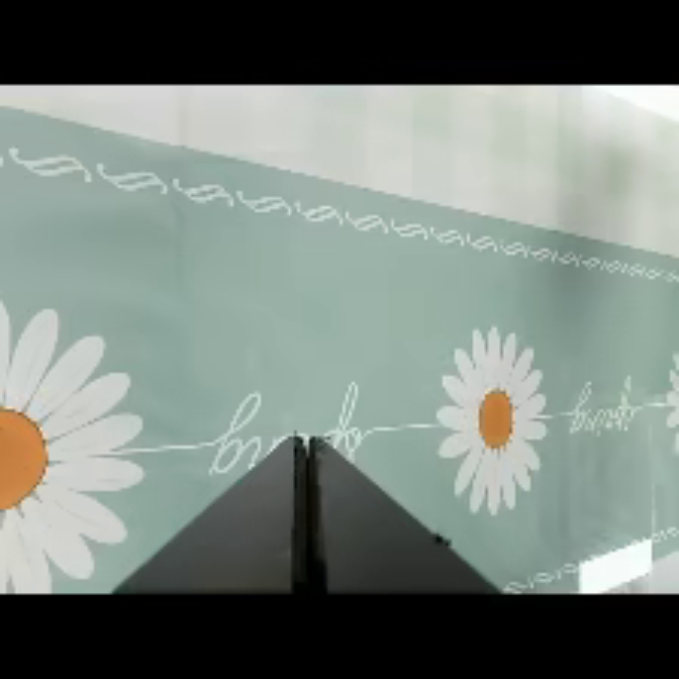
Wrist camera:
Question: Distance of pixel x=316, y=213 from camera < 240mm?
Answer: no

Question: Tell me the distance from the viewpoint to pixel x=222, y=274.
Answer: Depth: 333mm.

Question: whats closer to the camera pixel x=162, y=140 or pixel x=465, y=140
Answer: Pixel x=162, y=140, I think.

